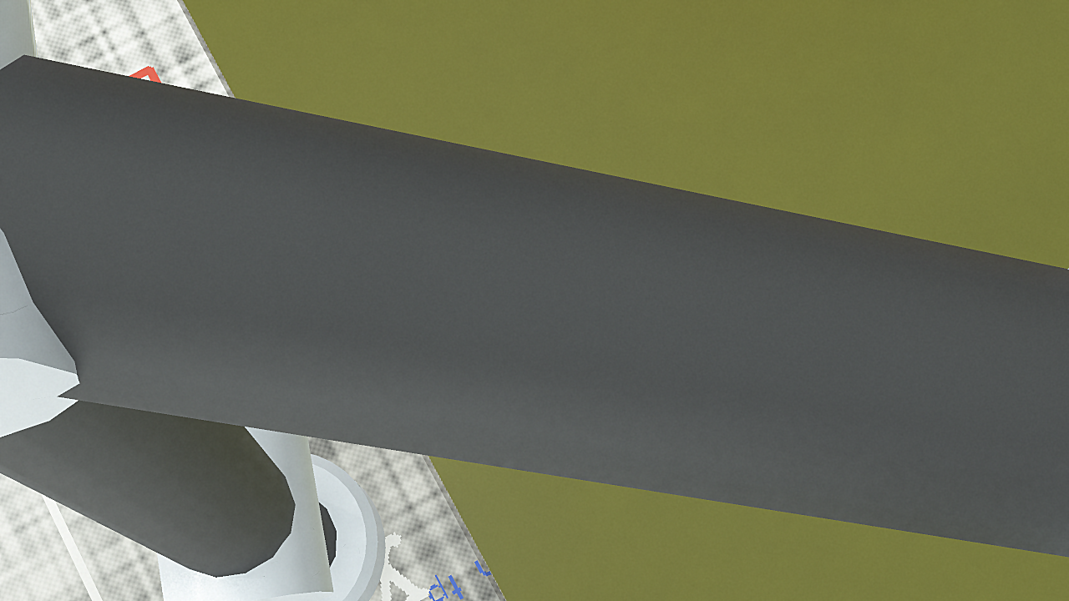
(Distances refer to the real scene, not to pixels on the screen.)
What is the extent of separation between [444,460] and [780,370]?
1320 mm

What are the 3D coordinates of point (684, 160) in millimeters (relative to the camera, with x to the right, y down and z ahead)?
(145, -135, 1588)

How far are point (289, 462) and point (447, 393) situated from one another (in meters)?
0.35

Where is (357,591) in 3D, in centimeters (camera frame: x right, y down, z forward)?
(-6.9, 11.4, 64.1)

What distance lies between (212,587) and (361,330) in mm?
343

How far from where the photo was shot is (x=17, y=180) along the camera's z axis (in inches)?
7.69

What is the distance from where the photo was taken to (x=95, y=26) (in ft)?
2.41

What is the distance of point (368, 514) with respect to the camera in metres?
0.65

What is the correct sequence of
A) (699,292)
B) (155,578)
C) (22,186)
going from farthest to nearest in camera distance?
(155,578) → (699,292) → (22,186)

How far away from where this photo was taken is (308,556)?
54.2 cm

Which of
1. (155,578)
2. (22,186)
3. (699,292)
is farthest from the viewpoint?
(155,578)

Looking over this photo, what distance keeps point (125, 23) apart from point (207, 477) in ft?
1.31

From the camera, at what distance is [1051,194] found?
1.57m

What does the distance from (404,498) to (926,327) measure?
47.7cm

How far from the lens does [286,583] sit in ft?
1.74

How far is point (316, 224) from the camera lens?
0.670 feet

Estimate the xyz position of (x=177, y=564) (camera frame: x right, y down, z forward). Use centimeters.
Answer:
(-11.6, 8.6, 53.4)

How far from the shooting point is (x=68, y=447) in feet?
0.96

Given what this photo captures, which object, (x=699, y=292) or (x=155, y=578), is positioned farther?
(x=155, y=578)

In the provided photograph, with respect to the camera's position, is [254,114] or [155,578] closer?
[254,114]

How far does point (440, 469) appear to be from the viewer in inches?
59.97

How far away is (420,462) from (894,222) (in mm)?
975

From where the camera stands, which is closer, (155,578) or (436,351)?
(436,351)
